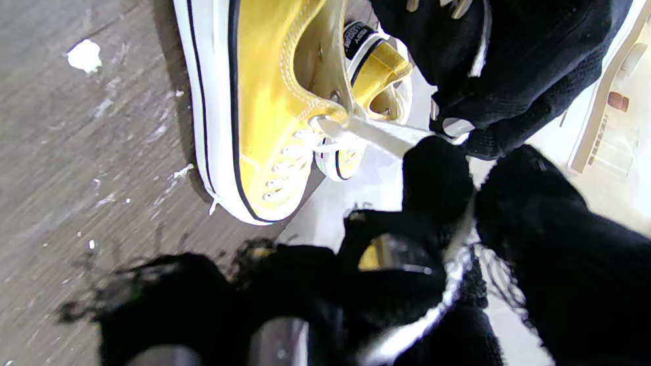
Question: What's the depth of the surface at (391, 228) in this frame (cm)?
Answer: Looks like 7.5 centimetres.

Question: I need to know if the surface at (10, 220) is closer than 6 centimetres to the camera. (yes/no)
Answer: No

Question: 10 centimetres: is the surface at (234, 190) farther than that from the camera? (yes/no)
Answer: Yes

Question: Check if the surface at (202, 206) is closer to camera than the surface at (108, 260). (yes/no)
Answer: No

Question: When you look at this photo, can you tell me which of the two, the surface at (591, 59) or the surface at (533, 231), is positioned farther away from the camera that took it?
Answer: Farther: the surface at (591, 59)

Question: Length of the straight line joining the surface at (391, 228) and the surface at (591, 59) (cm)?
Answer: The distance is about 14.0 centimetres.

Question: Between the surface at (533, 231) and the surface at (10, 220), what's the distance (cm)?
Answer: Approximately 18.4 centimetres.

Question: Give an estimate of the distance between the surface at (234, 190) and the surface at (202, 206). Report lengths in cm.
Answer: Best guess: 6.3 centimetres.

